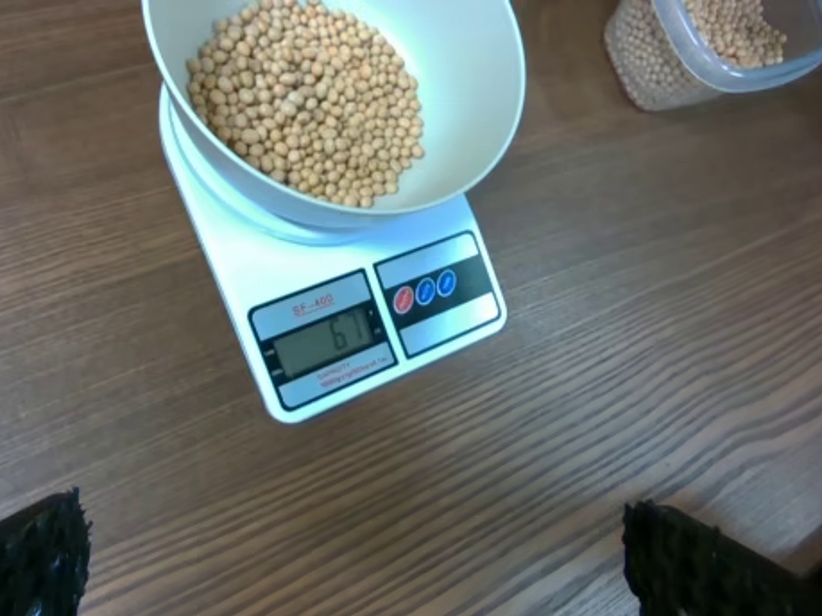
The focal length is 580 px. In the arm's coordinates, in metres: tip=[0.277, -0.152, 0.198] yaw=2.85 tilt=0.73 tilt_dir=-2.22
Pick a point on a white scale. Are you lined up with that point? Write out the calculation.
White scale: at (355, 305)
Where the gripper would land if lowered straight down: (242, 476)
Offset right in the image ≈ 0.053 m
Offset up in the image ≈ 0.088 m
Image right, in the arm's axes = (cos(yaw), sin(yaw)) = (cos(2.85), sin(2.85)) = (-0.958, 0.287)
Image up, in the arm's axes = (-sin(yaw), cos(yaw)) = (-0.287, -0.958)
Move = offset right * image right + offset up * image up = 0.053 * (-0.958, 0.287) + 0.088 * (-0.287, -0.958) = (-0.076, -0.069) m
New position = tip + move = (0.277, -0.152) + (-0.076, -0.069) = (0.201, -0.221) m
Length of the move = sqrt((-0.076)^2 + (-0.069)^2) = 0.103 m
Lined up (within 0.02 m)? 0.103 >= 0.02, so no
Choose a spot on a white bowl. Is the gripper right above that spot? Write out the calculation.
White bowl: at (453, 36)
Where the gripper would land if lowered straight down: (242, 476)
Offset right in the image ≈ 0.088 m
Offset up in the image ≈ 0.221 m
Image right, in the arm's axes = (cos(yaw), sin(yaw)) = (cos(2.85), sin(2.85)) = (-0.958, 0.287)
Image up, in the arm's axes = (-sin(yaw), cos(yaw)) = (-0.287, -0.958)
Move = offset right * image right + offset up * image up = 0.088 * (-0.958, 0.287) + 0.221 * (-0.287, -0.958) = (-0.148, -0.186) m
New position = tip + move = (0.277, -0.152) + (-0.148, -0.186) = (0.129, -0.338) m
Length of the move = sqrt((-0.148)^2 + (-0.186)^2) = 0.238 m
Lined up (within 0.02 m)? 0.238 >= 0.02, so no
